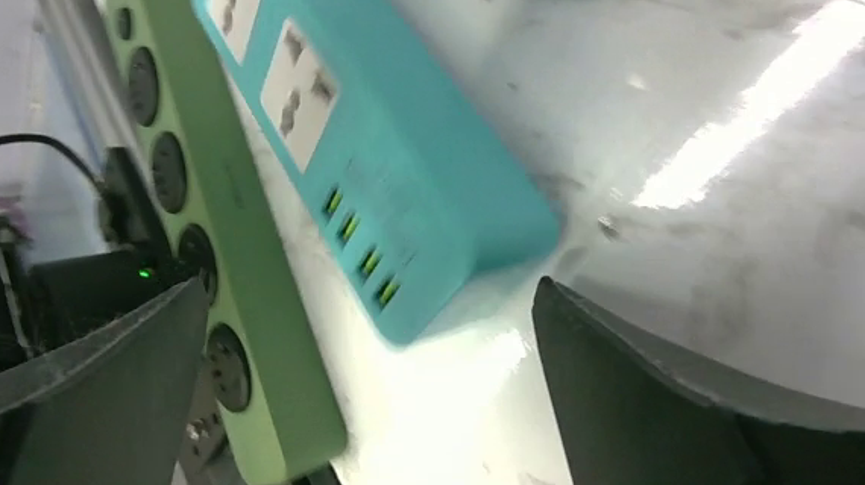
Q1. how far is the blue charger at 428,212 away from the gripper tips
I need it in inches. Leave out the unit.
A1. 1

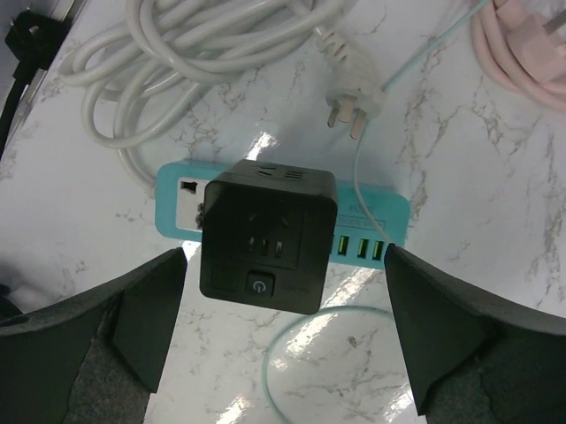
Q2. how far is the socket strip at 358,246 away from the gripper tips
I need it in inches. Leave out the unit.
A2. 3

